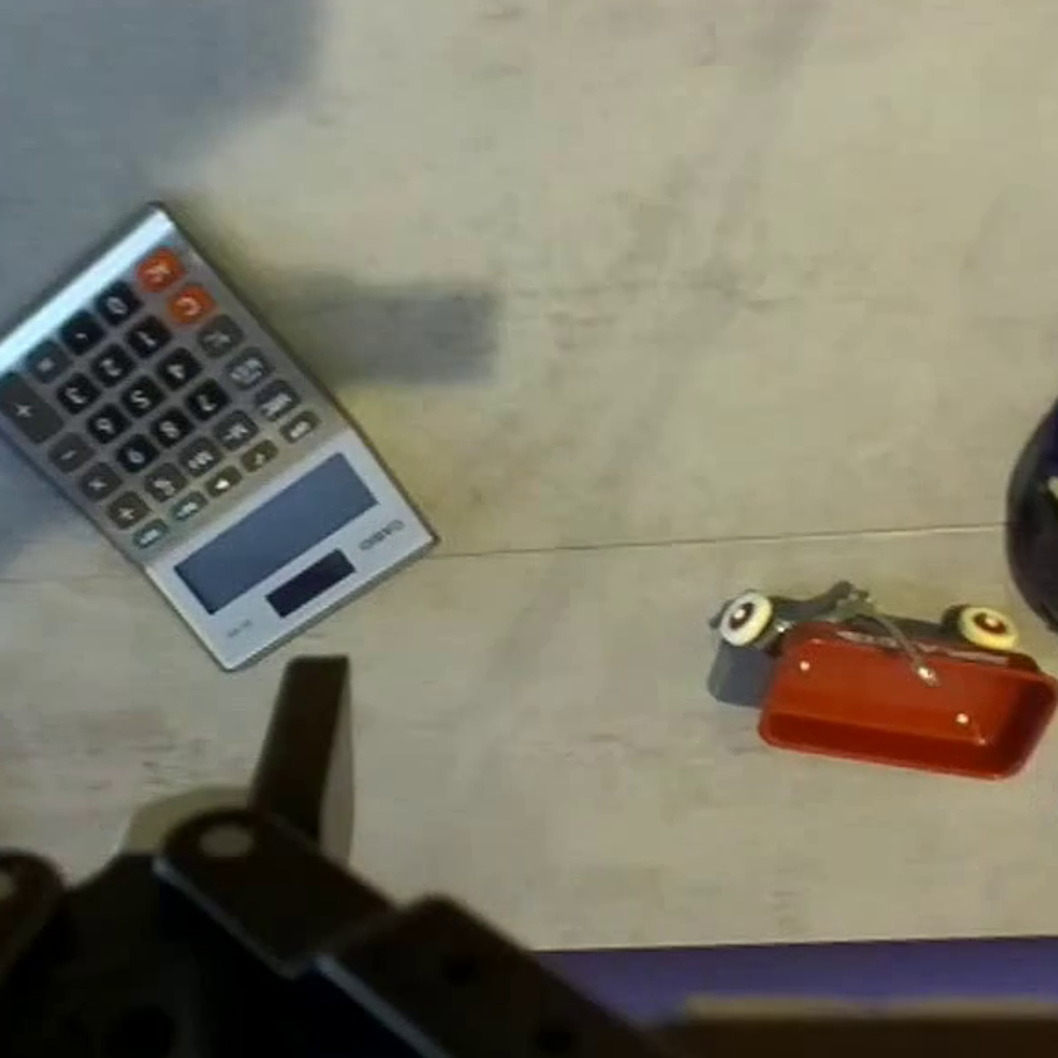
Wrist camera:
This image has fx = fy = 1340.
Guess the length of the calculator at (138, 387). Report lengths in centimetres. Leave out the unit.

14.3

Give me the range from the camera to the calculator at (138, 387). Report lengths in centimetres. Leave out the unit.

44.9

